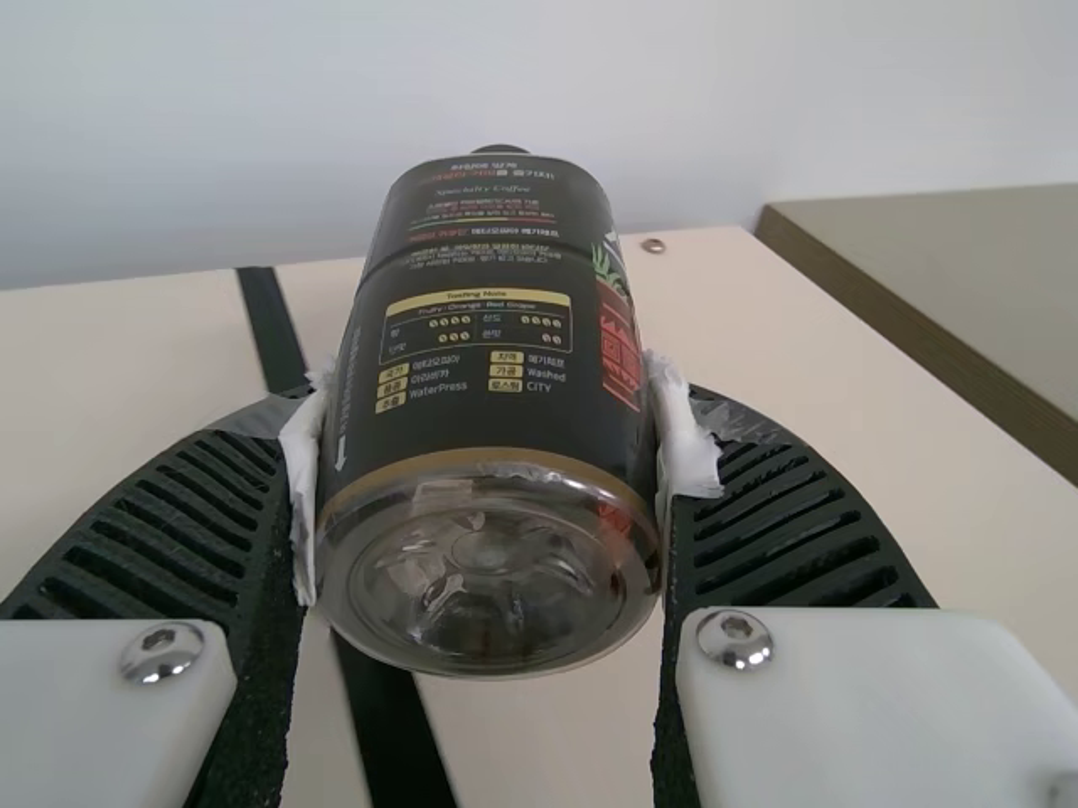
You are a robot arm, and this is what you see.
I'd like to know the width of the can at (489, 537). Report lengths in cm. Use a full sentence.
The can at (489, 537) has a width of 5.1 cm.
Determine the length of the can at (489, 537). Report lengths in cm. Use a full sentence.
From one end to the other, the can at (489, 537) is roughly 9.8 cm.
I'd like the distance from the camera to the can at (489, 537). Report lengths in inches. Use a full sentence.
The can at (489, 537) has a depth from the camera of 3.8 in.
